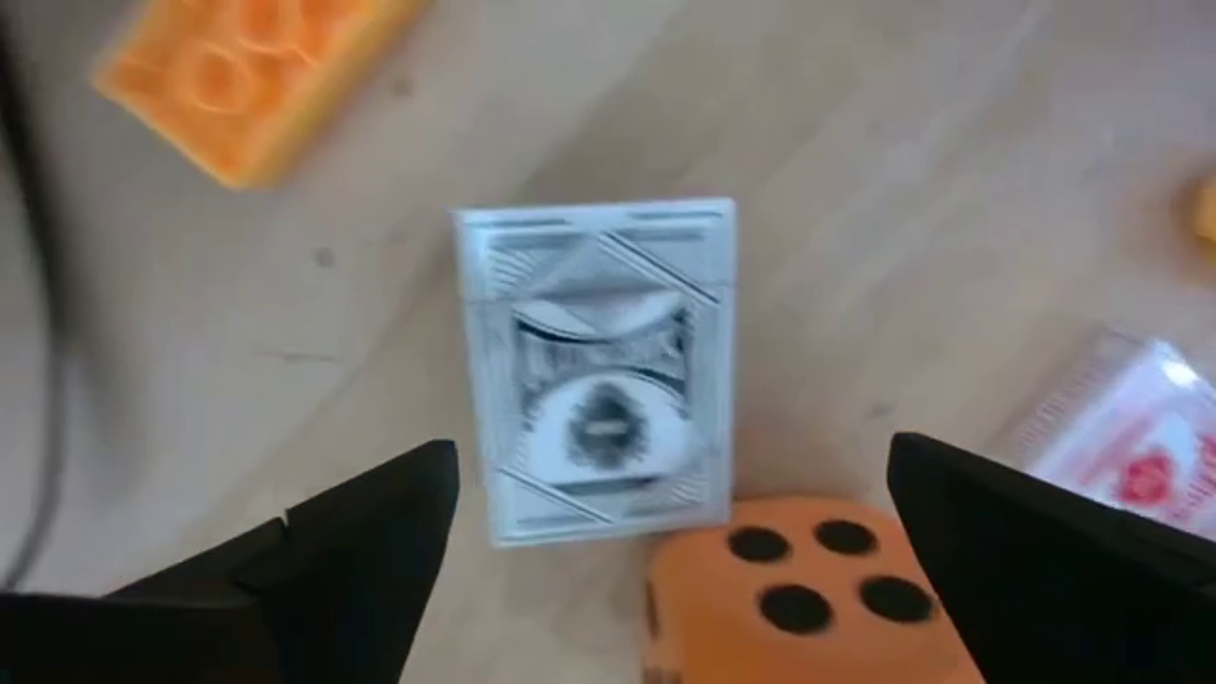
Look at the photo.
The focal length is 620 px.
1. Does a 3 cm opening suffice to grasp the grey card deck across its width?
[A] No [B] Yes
[A]
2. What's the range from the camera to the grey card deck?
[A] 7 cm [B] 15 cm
[B]
